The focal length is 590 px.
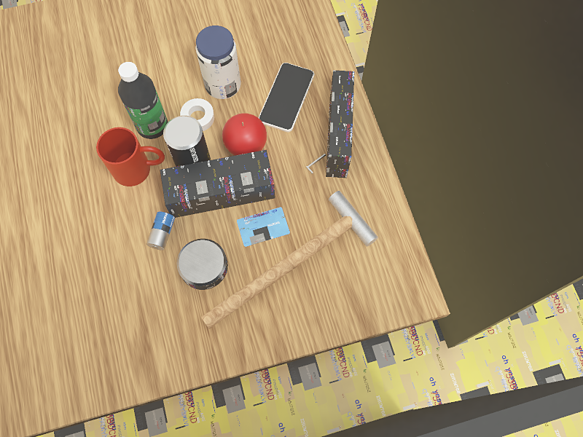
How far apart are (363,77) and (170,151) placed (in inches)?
40.84

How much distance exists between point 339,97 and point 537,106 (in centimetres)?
33.0

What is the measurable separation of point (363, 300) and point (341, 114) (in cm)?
32.9

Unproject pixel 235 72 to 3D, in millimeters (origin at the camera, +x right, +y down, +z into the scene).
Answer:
(-105, -272, 1093)

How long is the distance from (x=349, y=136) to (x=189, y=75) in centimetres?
36.8

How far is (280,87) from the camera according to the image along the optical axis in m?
1.155

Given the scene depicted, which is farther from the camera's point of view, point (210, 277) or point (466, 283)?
point (466, 283)

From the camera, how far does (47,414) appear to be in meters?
0.951

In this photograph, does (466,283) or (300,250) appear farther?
(466,283)

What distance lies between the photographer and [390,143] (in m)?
1.793

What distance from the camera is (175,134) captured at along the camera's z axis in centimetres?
99.0

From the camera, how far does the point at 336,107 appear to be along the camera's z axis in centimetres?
104.6

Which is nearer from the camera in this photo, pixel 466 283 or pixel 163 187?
pixel 163 187

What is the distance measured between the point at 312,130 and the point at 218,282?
1.141 feet

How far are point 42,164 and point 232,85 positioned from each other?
0.386 meters

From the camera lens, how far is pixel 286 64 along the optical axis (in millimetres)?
1173

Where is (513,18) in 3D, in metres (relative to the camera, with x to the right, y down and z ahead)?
(0.361, -0.325, 0.955)

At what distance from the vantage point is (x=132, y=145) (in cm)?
107.9

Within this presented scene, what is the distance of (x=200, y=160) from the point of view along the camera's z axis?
1044 millimetres

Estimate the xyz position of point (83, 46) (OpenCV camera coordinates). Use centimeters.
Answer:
(-42.4, -35.1, 119.6)

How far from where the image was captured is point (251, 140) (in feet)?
3.441
